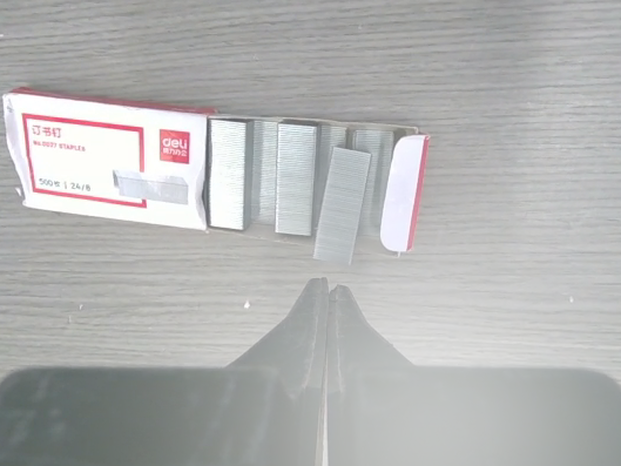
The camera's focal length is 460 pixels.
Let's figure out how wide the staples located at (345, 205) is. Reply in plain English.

The staples located at (345, 205): about 0.013 m.

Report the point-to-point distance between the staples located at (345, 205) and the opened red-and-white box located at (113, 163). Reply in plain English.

The distance is about 0.077 m.

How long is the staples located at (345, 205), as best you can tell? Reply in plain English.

I'd put the staples located at (345, 205) at 0.038 m.

